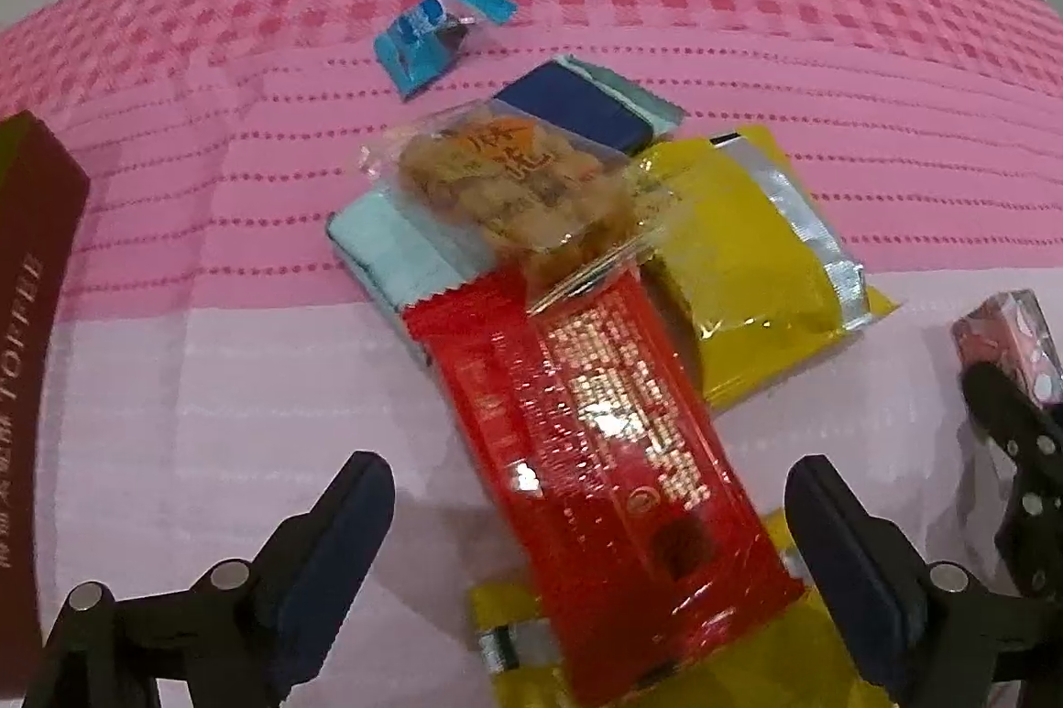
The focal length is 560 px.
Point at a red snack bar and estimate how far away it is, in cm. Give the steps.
Pixel: (604, 473)
Edges: (500, 508), (707, 414)
Span in the image = sqrt((707 - 500)**2 + (508 - 414)**2) = 227 px
Physical span ~ 5.3 cm
Distance from the camera = focal length * physical span / span in the image = 560 * 5.3 / 227 = 13.1 cm
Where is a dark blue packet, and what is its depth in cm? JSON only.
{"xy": [586, 111], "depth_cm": 19.2}
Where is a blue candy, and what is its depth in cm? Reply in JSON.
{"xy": [439, 38], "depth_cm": 20.1}
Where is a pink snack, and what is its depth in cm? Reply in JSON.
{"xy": [1012, 340], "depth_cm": 15.4}
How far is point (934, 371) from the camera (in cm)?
17.8
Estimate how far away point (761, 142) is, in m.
0.20
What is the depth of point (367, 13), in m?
0.23
